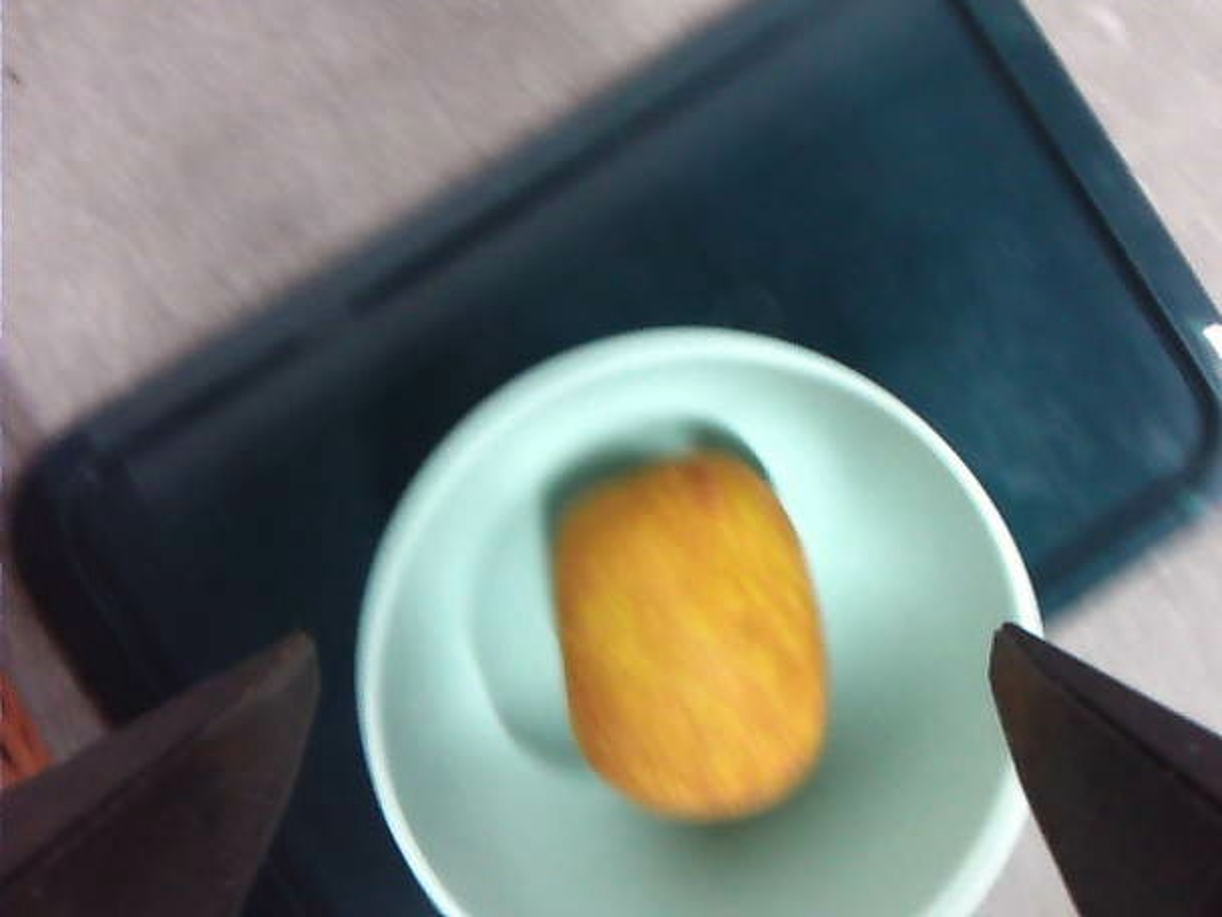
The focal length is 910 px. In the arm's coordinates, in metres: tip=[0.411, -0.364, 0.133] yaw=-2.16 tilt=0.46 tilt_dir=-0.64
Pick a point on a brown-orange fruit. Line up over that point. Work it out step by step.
Brown-orange fruit: pixel (690, 636)
Spot straight below the gripper: (656, 615)
Offset right in the image ≈ 0.006 m
Offset up in the image ≈ -0.004 m
Image right, in the arm's axes = (cos(yaw), sin(yaw)) = (cos(-2.16), sin(-2.16)) = (-0.556, -0.831)
Image up, in the arm's axes = (-sin(yaw), cos(yaw)) = (0.831, -0.556)
Move = offset right × image right + offset up × image up = 0.006 × (-0.556, -0.831) + (-0.004) × (0.831, -0.556) = (-0.007, -0.003) m
Target = tip + move = (0.411, -0.364) + (-0.007, -0.003) = (0.404, -0.367) m
Length of the move = √((-0.007)² + (-0.003)²) = 0.008 m
Lined up to begin with (within 0.02 m)? 0.008 < 0.02, so yes
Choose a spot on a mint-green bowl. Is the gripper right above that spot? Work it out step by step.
Mint-green bowl: pixel (913, 507)
Spot straight below the gripper: (656, 615)
Offset right in the image ≈ 0.052 m
Offset up in the image ≈ 0.021 m
Image right, in the arm's axes = (cos(yaw), sin(yaw)) = (cos(-2.16), sin(-2.16)) = (-0.556, -0.831)
Image up, in the arm's axes = (-sin(yaw), cos(yaw)) = (0.831, -0.556)
Move = offset right × image right + offset up × image up = 0.052 × (-0.556, -0.831) + 0.021 × (0.831, -0.556) = (-0.011, -0.055) m
Target = tip + move = (0.411, -0.364) + (-0.011, -0.055) = (0.400, -0.419) m
Length of the move = √((-0.011)² + (-0.055)²) = 0.056 m
Lined up (within 0.02 m)? 0.056 ≥ 0.02, so no
